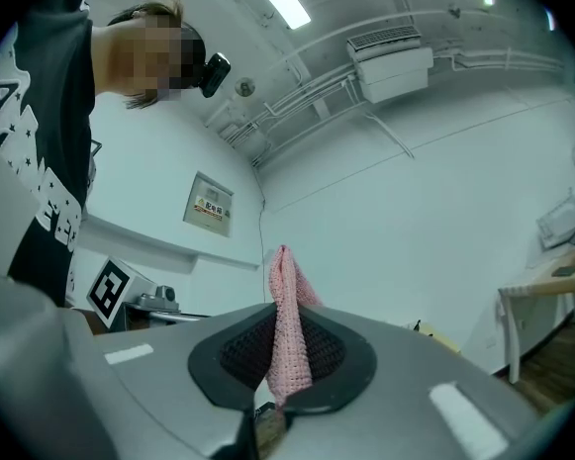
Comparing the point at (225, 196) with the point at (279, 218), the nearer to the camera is the point at (225, 196).
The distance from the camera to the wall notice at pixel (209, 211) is one hundred twenty-seven centimetres.
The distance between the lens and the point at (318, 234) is one hundred forty centimetres.
